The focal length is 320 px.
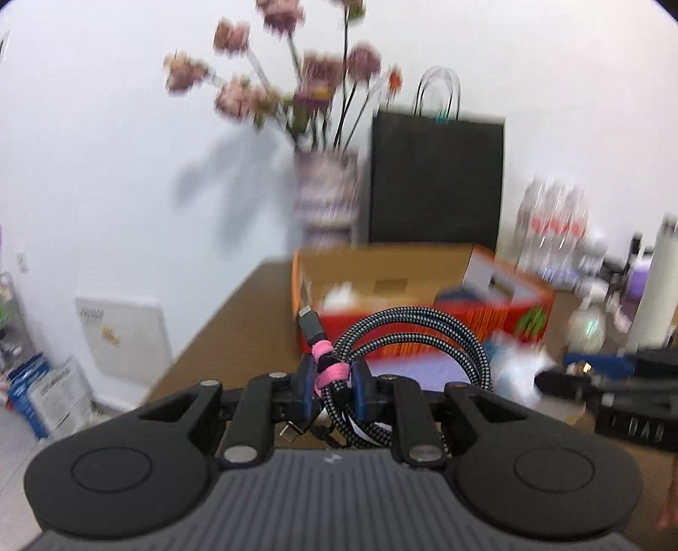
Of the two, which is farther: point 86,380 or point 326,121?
point 86,380

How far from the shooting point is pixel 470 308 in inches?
12.87

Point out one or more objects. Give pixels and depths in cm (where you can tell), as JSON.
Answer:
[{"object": "red cardboard box", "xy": [423, 297], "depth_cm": 51.9}, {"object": "coiled black-and-white braided cable", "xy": [428, 339]}]

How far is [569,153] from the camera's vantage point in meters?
0.575

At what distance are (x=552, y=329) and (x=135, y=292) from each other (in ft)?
3.381

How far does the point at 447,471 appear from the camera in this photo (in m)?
0.054

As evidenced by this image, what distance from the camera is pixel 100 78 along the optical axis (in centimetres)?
59.5

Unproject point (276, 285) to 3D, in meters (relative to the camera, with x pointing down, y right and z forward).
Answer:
(0.003, -0.106, 0.569)

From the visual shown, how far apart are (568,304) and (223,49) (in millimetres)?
779

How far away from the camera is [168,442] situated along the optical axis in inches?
2.26

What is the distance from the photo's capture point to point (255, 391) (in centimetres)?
9.0

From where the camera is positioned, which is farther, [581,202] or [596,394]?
[581,202]

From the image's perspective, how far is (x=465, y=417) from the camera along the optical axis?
0.073 metres

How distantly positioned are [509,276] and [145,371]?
3.581 ft

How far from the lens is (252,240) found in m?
0.738

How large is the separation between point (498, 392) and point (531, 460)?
249 millimetres

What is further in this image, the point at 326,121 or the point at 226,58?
the point at 226,58

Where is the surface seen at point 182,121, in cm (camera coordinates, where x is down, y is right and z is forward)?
(-39.9, -37.7, 64.5)
